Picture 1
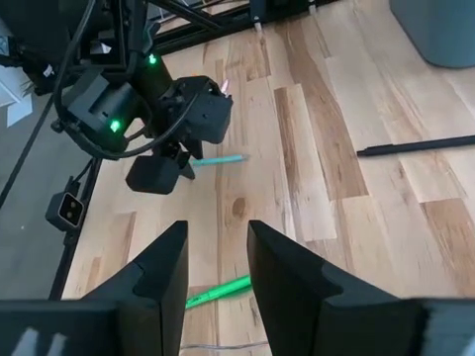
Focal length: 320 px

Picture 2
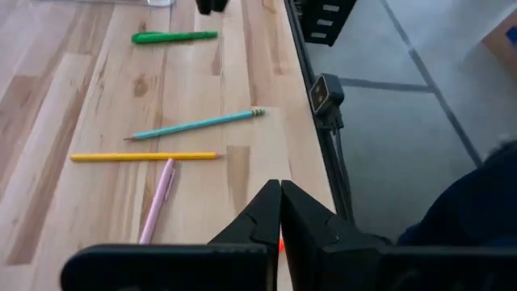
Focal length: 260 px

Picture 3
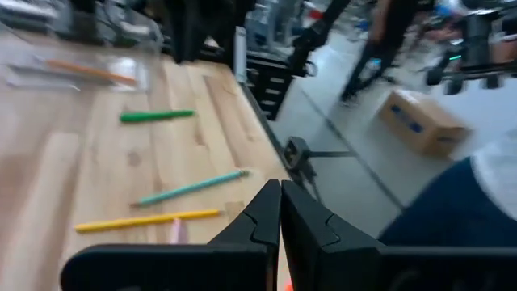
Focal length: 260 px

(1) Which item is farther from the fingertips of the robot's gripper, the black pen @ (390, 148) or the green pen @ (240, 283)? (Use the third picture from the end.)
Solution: black pen
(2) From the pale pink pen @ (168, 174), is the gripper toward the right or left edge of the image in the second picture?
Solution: right
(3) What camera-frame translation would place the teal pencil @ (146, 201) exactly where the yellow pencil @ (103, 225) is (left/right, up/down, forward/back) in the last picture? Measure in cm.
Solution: left by 3.1 / down by 1.9 / back by 4.5
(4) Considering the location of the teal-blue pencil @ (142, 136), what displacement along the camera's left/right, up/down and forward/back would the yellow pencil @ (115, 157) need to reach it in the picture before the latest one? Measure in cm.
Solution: right by 2.2 / up by 2.5 / forward by 2.2
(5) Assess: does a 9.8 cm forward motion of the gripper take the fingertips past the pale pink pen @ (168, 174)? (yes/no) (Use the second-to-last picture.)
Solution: No.
